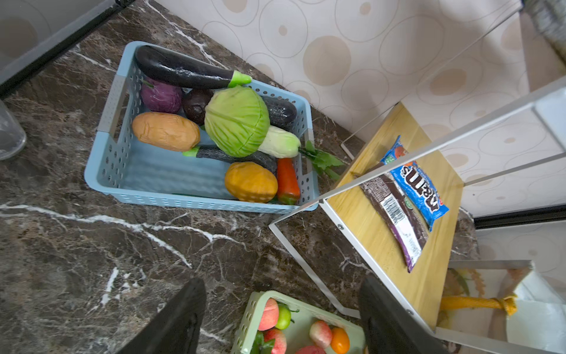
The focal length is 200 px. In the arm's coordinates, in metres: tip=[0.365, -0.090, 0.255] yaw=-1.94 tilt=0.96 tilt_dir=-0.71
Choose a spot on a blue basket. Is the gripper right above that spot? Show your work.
Blue basket: pixel (168, 174)
Going straight down, the gripper lands at: (207, 278)
Offset right in the image ≈ -0.079 m
Offset up in the image ≈ 0.141 m
Image right, in the arm's axes = (cos(yaw), sin(yaw)) = (cos(-1.94), sin(-1.94)) = (-0.361, -0.933)
Image up, in the arm's axes = (-sin(yaw), cos(yaw)) = (0.933, -0.361)
Move = offset right × image right + offset up × image up = -0.079 × (-0.361, -0.933) + 0.141 × (0.933, -0.361) = (0.160, 0.023) m
New position = tip + move = (0.365, -0.090) + (0.160, 0.023) = (0.525, -0.067) m
Length of the move = √(0.160² + 0.023²) = 0.162 m
Lined up (within 0.02 m)? 0.162 ≥ 0.02, so no
